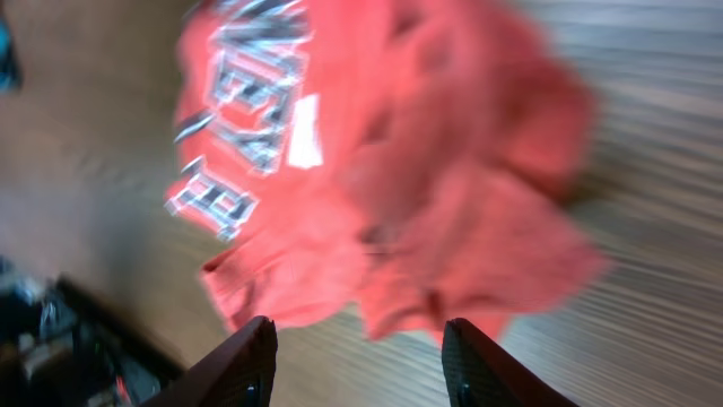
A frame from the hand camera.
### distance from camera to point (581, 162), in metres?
It's 0.173 m away.

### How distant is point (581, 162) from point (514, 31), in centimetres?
Somewhere around 6.9 cm.

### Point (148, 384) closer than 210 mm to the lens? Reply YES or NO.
NO

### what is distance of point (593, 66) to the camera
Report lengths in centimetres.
Its depth is about 16.1 cm.

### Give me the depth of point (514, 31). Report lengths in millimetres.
Depth: 170 mm.

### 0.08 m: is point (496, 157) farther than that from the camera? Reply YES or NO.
YES

